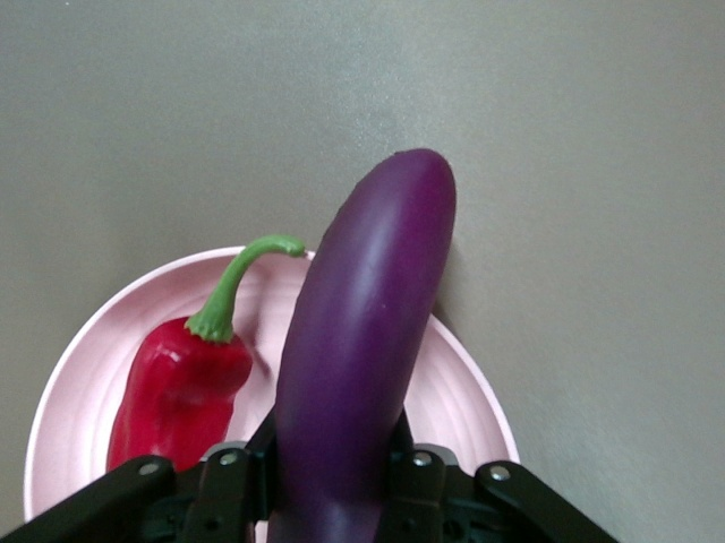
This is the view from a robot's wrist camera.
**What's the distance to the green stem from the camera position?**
16.2 centimetres

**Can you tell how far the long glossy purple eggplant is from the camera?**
10.7 centimetres

